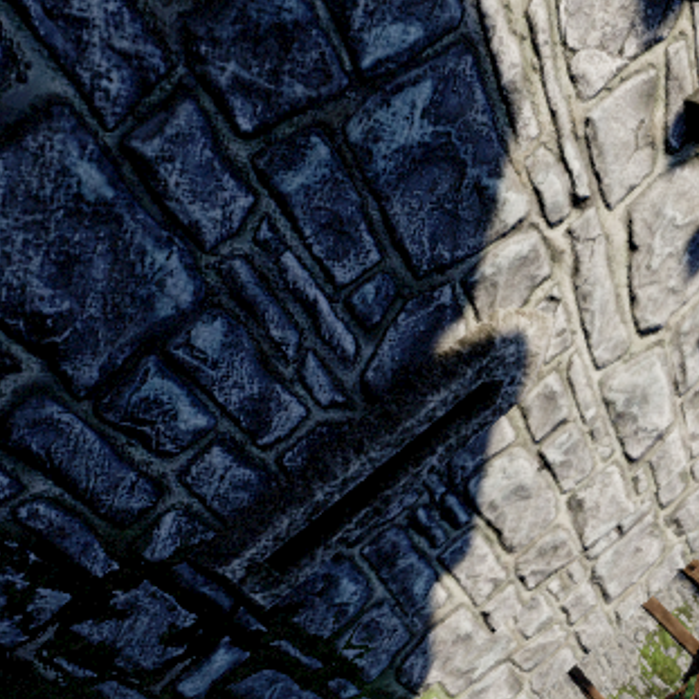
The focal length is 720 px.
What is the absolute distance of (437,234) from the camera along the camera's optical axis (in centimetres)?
384

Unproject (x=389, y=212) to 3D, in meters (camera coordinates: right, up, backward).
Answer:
(0.20, 0.71, -3.59)

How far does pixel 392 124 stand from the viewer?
130 inches

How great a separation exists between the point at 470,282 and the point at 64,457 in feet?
7.71

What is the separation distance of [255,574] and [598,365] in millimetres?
2741

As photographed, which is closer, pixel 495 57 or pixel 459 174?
pixel 495 57

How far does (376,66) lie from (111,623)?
3350 mm

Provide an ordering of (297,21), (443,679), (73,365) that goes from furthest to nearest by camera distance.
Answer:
1. (443,679)
2. (73,365)
3. (297,21)

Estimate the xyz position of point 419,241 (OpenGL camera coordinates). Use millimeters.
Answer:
(363, 589, -3799)

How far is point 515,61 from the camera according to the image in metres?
3.46

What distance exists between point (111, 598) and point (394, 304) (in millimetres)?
2249

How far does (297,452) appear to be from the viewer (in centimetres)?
422

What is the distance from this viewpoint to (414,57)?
10.4ft

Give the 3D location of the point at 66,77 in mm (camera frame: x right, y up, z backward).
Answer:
(-1054, 1012, -2495)

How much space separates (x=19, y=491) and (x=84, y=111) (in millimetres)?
1852

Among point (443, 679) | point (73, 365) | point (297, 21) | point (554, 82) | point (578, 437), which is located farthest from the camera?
point (443, 679)

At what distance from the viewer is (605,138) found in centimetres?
407

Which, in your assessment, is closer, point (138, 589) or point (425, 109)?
point (425, 109)

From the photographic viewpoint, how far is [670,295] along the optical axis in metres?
5.24

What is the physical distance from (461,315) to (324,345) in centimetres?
91

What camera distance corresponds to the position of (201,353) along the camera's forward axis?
3504 mm

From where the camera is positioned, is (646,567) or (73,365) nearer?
(73,365)

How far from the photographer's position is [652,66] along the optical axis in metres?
3.94
